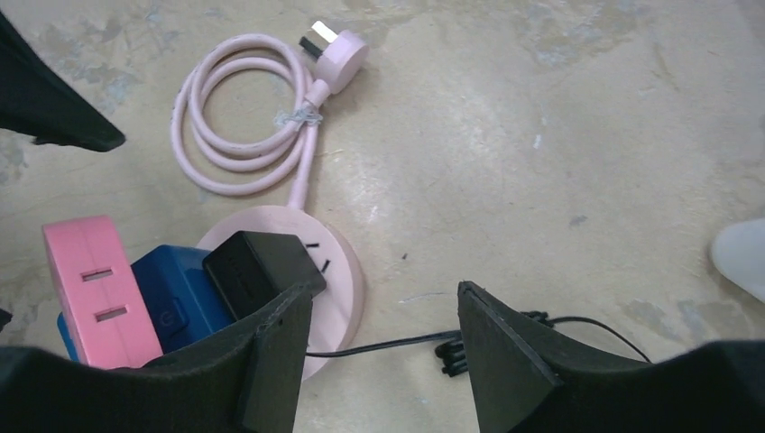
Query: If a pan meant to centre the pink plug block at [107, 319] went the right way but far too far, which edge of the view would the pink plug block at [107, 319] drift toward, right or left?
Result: Right
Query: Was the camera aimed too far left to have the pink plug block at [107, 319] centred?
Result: No
